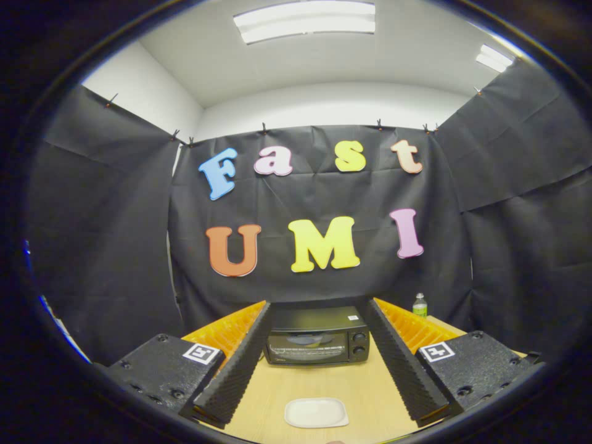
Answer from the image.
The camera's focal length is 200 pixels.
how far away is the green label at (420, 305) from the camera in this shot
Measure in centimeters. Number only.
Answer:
60.1
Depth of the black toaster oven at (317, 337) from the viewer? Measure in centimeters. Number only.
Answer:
48.0
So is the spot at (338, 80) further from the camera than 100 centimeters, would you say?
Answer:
Yes
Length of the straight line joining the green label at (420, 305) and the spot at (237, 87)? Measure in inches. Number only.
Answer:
123.9
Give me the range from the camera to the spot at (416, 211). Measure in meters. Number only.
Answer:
1.002
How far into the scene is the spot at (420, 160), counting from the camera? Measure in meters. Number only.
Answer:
1.129
